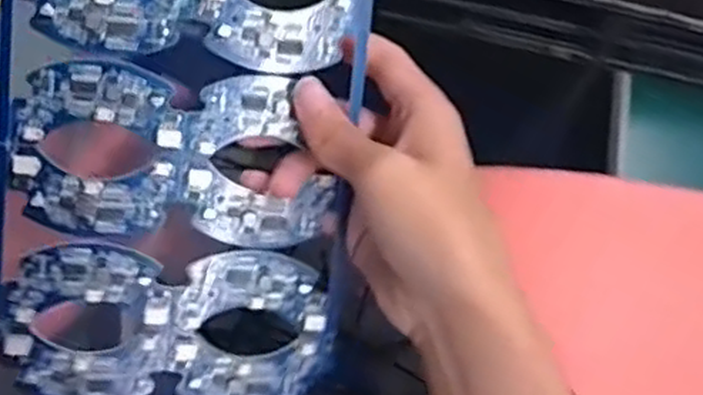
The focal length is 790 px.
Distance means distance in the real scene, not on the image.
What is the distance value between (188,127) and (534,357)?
0.152m

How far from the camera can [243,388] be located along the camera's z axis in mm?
324

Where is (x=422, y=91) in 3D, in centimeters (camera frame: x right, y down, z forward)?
(2.6, -4.0, 31.1)

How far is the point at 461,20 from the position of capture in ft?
1.336

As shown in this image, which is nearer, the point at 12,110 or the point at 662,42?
the point at 12,110

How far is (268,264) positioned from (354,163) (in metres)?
0.063

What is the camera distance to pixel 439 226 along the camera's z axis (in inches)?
10.73

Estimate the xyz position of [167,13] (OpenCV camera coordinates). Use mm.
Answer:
(-70, -69, 298)

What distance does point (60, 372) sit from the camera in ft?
0.997

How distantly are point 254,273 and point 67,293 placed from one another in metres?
0.074

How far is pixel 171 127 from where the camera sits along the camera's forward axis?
30.3 centimetres

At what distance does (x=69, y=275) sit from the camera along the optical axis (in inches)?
11.79

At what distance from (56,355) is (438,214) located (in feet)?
0.523

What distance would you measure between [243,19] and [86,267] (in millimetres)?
114

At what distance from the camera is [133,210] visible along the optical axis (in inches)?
11.93

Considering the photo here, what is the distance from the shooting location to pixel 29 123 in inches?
11.32

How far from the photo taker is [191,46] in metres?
0.302

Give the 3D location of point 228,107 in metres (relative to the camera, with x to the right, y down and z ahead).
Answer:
(-0.049, -0.035, 0.309)

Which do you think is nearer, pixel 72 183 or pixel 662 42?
pixel 72 183

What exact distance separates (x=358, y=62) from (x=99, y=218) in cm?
12.0
